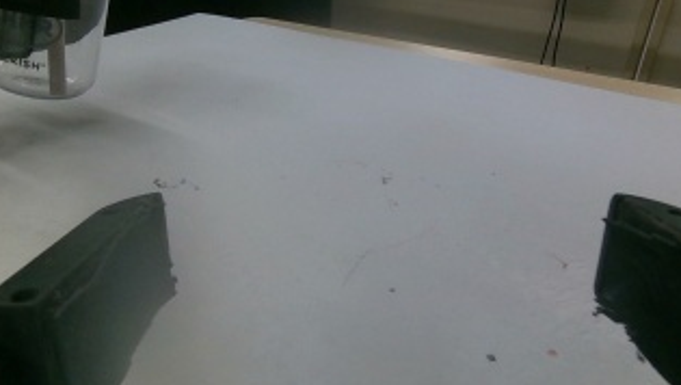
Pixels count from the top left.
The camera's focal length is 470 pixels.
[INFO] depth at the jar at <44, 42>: 28.0 centimetres
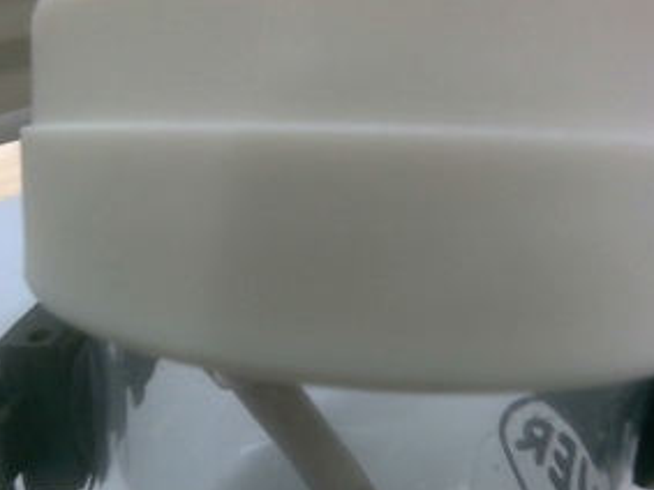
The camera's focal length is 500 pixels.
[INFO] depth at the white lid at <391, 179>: 4.7 centimetres
